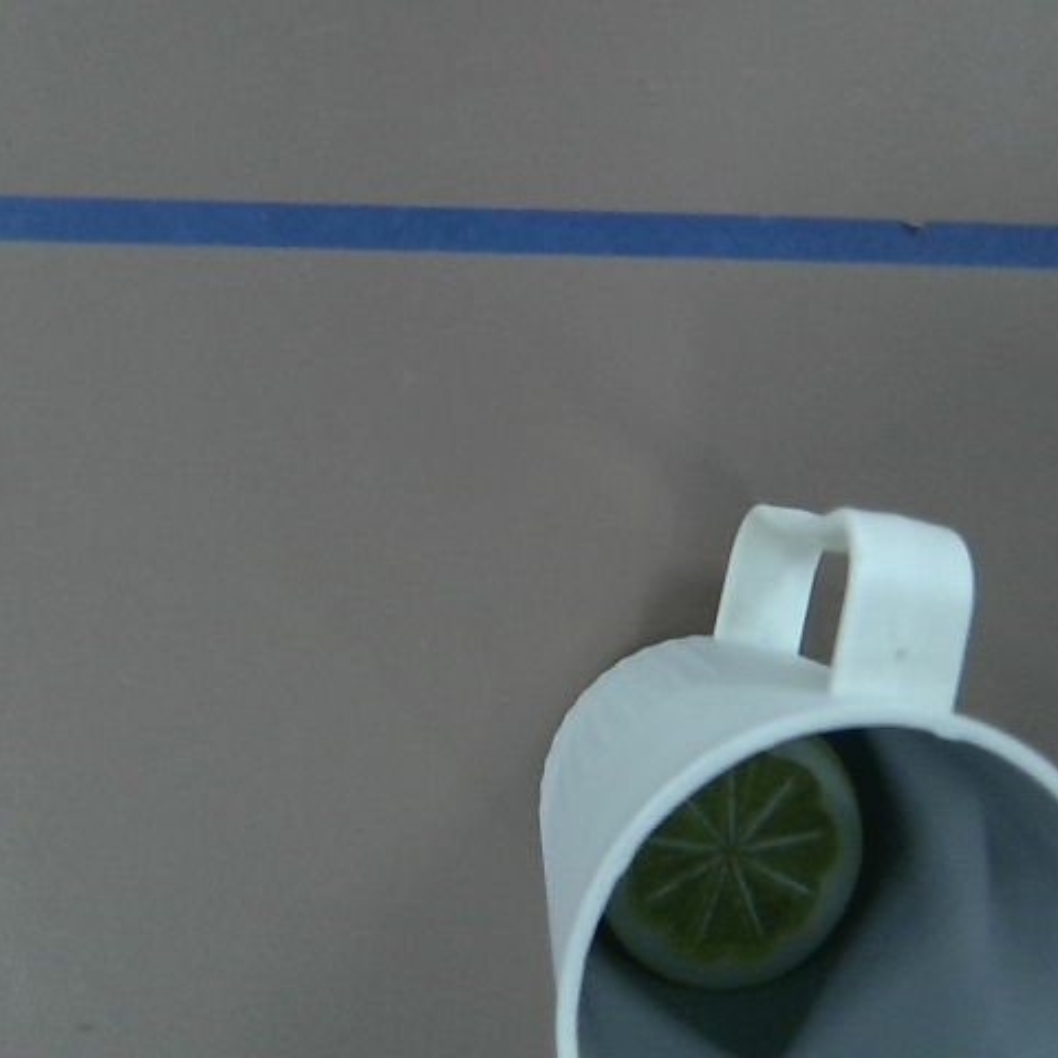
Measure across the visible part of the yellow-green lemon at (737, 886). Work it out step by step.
Real size ~ 5.9 cm
Edges: (652, 972), (847, 777)
Size in the image = sqrt((847 - 652)**2 + (972 - 777)**2) = 276 px
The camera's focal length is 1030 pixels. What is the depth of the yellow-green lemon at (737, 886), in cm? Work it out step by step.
Distance = focal length * real size / size in the image = 1030 * 5.9 / 276 = 22.0 cm
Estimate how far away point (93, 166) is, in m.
0.23
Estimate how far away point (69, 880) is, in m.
0.23
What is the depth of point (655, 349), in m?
0.23
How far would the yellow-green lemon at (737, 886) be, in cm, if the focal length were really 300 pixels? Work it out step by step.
Distance = focal length * real size / size in the image = 300 * 5.9 / 276 = 6.4 cm
